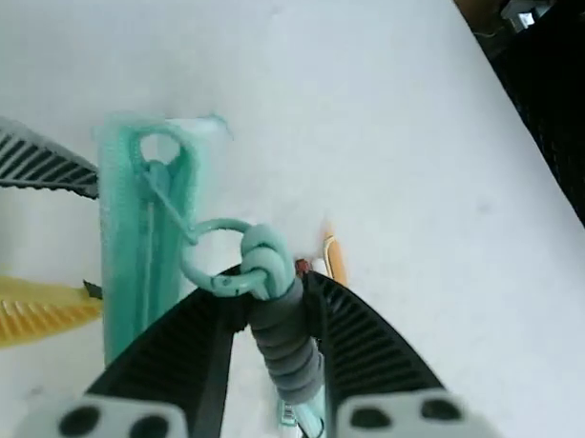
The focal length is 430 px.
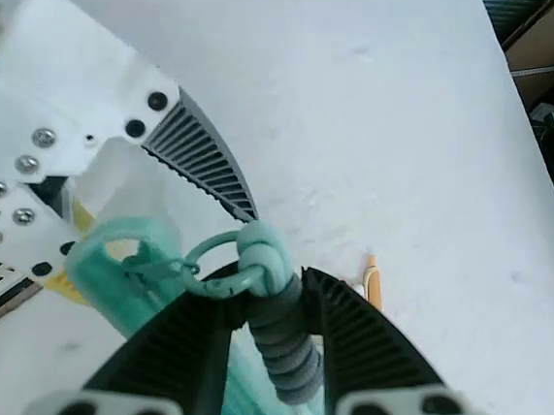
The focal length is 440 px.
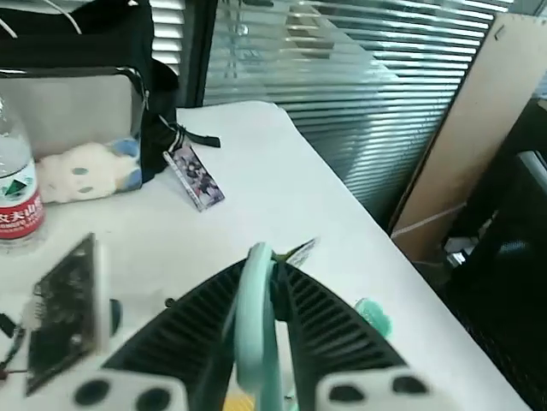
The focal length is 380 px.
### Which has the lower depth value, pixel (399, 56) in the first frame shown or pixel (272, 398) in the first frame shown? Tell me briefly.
Pretty sure it's pixel (272, 398) in the first frame shown.

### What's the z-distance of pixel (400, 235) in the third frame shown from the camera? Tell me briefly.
1292mm.

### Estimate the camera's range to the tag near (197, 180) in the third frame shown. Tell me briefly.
It's about 559mm away.

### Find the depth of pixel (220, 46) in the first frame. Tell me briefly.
Estimated at 380mm.

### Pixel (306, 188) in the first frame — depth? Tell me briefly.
About 373mm from the camera.

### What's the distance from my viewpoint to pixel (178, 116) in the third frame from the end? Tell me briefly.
I'd estimate 354mm.

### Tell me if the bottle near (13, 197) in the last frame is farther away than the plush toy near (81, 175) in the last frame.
no

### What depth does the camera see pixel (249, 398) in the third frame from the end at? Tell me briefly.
Its depth is about 324mm.

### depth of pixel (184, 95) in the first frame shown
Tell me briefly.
Roughly 360mm.

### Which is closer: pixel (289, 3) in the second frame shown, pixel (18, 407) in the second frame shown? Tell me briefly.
Pixel (18, 407) in the second frame shown is closer to the camera.

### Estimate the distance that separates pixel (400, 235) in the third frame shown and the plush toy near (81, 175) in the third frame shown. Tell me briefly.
Approximately 1049mm.

